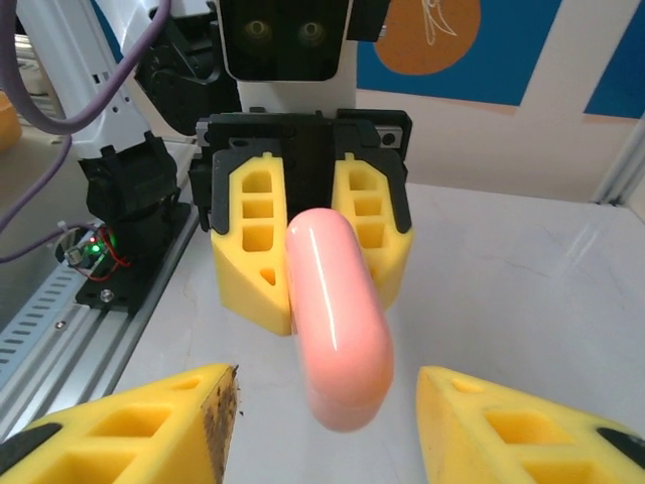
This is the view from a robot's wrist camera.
Could a parallel gripper set to 0.009 meters close around the charging case?
(A) No (B) Yes
A
What length does the charging case have?
(A) 0.061 meters (B) 0.227 meters (C) 0.439 meters (D) 0.118 meters
A
